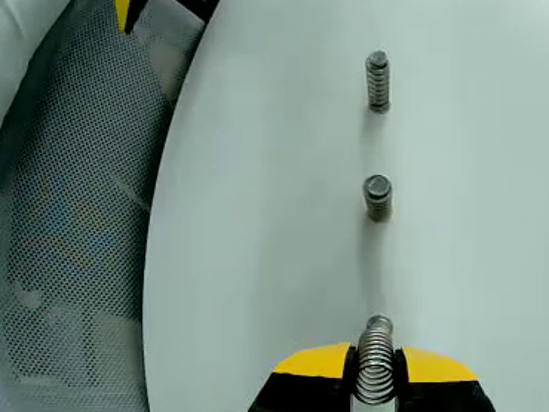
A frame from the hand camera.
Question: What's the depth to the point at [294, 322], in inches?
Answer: 8.1 in

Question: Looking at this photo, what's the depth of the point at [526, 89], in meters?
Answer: 0.188 m

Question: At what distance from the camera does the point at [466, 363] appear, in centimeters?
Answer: 16.0 cm

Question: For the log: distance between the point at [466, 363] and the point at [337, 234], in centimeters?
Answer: 12.7 cm

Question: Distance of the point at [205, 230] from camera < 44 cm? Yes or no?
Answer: Yes

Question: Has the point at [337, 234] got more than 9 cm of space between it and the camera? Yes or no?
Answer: Yes

